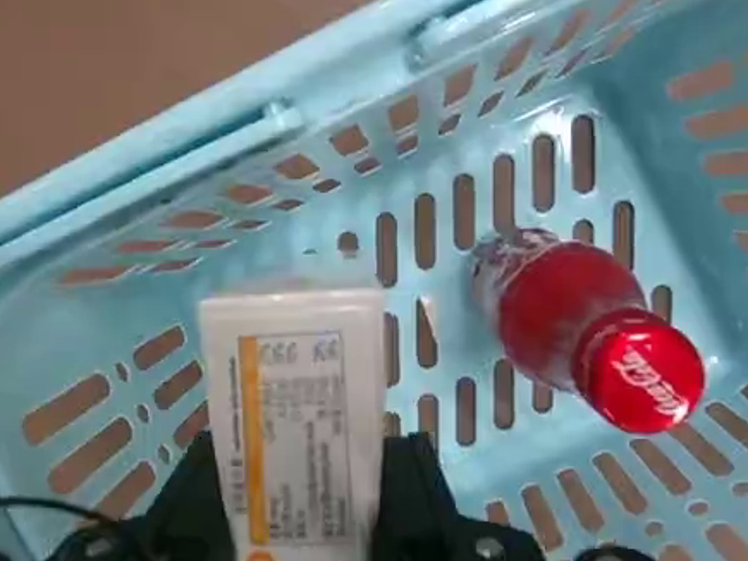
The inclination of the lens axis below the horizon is 82°.
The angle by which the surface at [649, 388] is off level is 2°.
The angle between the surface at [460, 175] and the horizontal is 2°.
